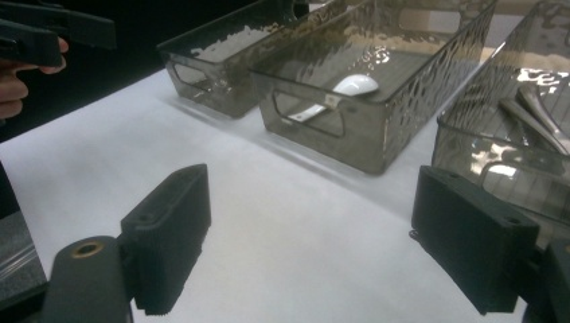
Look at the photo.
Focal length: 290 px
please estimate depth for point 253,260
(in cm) 21.9 centimeters
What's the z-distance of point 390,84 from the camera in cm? 37.0 centimeters
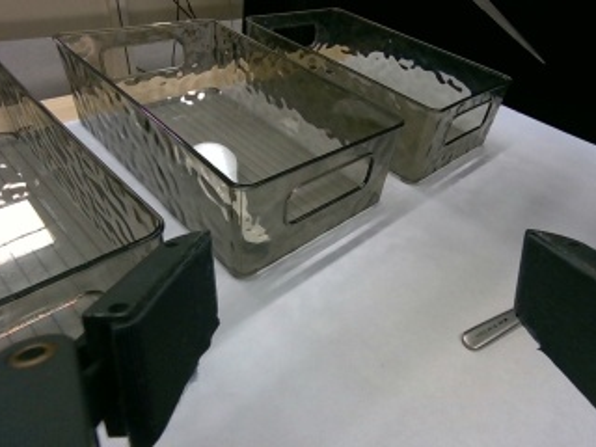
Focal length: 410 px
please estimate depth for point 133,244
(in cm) 18.2 centimeters
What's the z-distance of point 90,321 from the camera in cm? 6.6 centimeters
